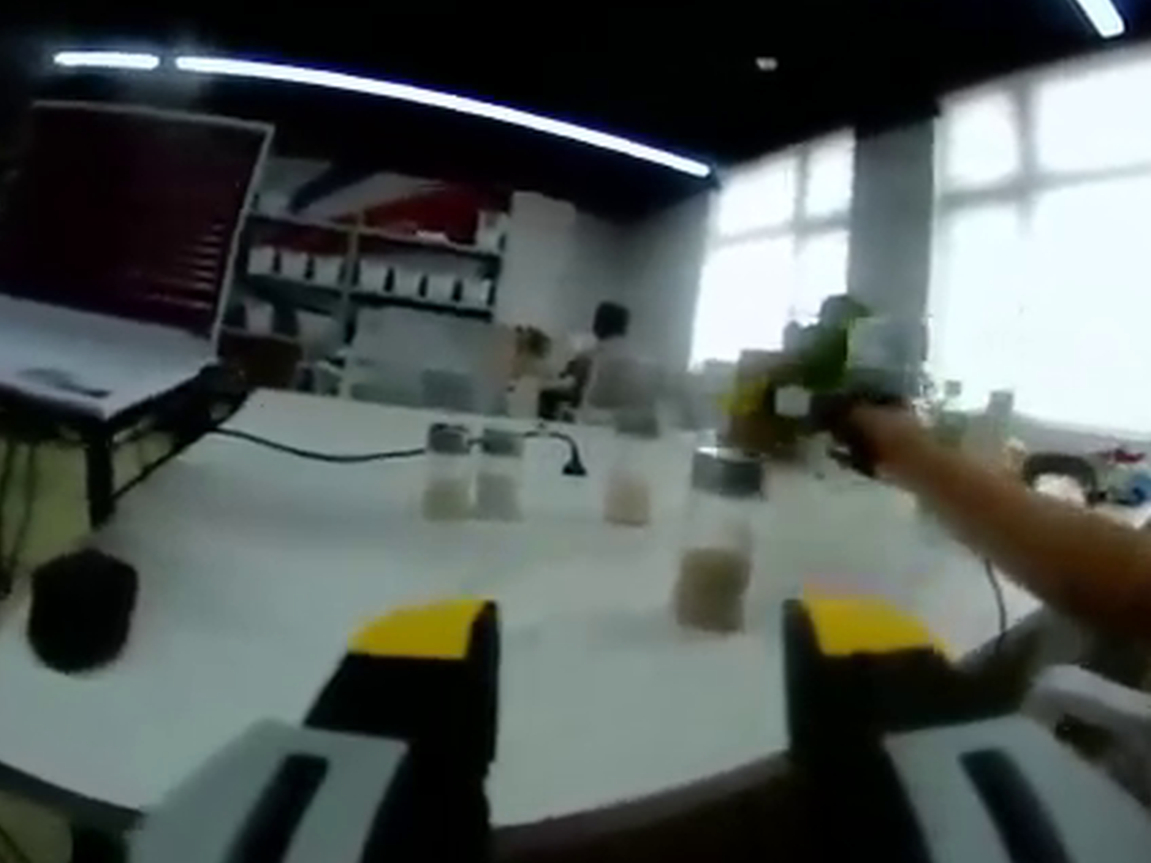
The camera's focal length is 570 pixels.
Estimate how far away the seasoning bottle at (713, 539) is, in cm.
38.8
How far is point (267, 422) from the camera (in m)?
0.75
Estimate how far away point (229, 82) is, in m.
3.60
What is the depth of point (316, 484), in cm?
52.1
